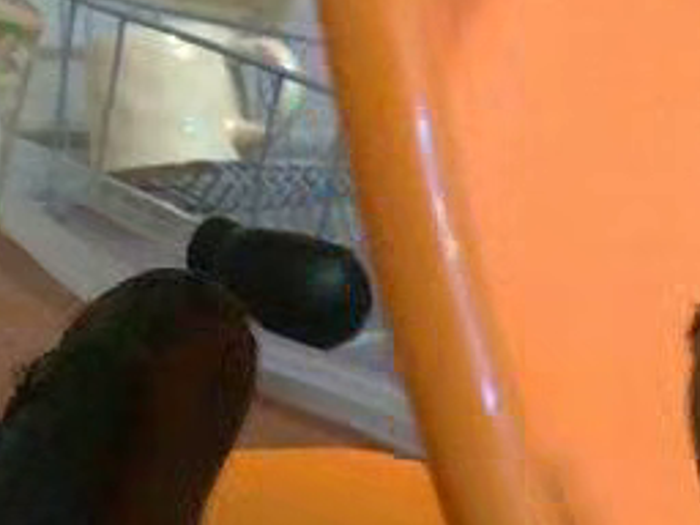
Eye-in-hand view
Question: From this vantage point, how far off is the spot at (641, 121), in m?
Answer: 0.153 m

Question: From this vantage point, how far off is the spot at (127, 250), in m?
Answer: 0.507 m

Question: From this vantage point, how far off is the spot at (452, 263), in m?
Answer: 0.065 m

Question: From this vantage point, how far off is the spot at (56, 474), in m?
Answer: 0.070 m

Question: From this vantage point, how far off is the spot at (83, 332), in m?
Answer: 0.088 m

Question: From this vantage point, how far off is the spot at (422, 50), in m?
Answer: 0.065 m

